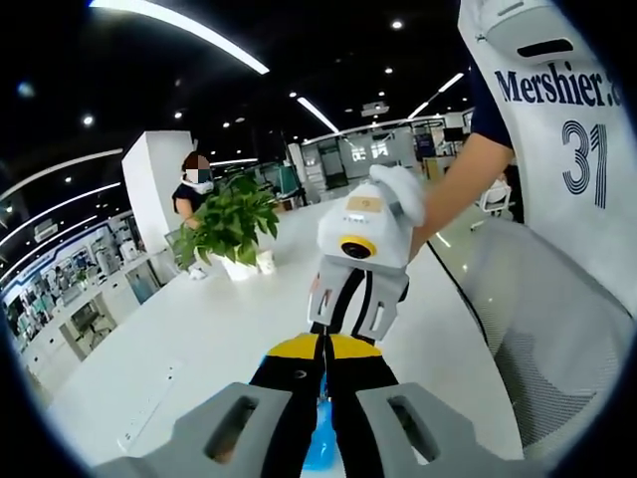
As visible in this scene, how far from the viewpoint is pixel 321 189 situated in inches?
212.90

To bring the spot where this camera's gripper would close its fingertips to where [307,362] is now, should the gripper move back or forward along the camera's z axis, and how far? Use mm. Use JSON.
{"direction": "back", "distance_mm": 35}

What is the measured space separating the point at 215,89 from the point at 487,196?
12.607ft

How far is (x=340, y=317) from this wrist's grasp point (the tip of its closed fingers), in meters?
0.07

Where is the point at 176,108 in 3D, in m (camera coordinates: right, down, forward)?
(-2.297, -2.084, 2.206)

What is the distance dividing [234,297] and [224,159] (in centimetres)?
491.6

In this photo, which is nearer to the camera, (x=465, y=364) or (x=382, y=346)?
(x=465, y=364)

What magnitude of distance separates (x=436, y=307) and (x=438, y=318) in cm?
3.1

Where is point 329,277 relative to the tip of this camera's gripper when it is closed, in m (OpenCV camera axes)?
(0.003, -0.024, 0.078)

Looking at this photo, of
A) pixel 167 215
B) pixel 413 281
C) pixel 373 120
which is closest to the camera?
pixel 413 281

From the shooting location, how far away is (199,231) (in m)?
0.57

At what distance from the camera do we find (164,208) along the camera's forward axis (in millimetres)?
2454

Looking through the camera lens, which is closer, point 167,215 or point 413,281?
point 413,281

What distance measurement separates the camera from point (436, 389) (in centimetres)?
19.6

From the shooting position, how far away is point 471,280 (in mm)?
1436

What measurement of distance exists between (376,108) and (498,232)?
428.4 centimetres

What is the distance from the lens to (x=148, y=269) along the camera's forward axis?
265.2 centimetres

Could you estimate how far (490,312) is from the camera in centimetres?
105.6

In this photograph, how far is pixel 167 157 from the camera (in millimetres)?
2517

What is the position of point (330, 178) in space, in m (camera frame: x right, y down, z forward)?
(0.216, -1.616, 5.336)

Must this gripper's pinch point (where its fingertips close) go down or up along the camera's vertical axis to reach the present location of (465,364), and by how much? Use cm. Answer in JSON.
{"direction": "down", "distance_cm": 12.0}

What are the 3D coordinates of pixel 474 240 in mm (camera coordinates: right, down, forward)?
(1775, -1, 1999)

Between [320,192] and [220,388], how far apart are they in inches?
210.33

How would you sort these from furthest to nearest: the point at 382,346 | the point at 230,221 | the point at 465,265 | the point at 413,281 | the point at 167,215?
the point at 167,215
the point at 465,265
the point at 230,221
the point at 413,281
the point at 382,346

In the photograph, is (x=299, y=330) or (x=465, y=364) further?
(x=299, y=330)

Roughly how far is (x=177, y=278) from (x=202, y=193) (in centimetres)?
71.8

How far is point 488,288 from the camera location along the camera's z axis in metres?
1.27
